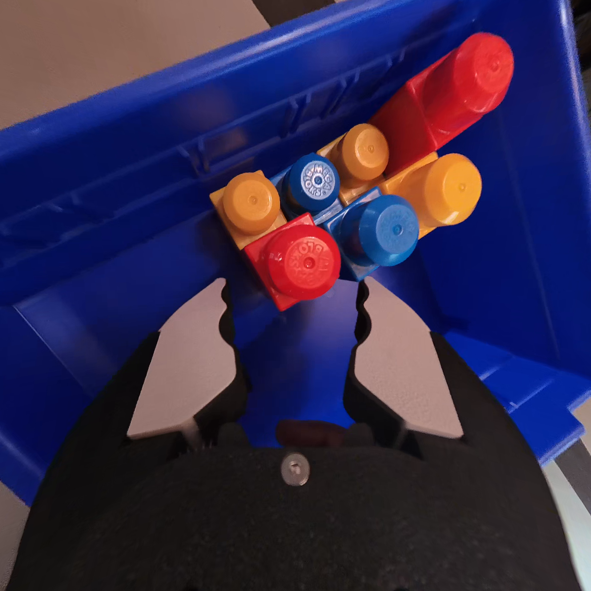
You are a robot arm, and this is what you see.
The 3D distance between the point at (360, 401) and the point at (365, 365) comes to 1.1 centimetres.
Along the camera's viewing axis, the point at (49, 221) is 9.0 centimetres out.
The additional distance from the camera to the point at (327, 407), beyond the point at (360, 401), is 13.6 centimetres.
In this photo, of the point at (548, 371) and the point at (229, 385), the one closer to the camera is the point at (229, 385).
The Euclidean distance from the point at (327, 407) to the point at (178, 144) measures 20.1 centimetres.
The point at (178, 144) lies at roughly 8.6 centimetres from the camera.
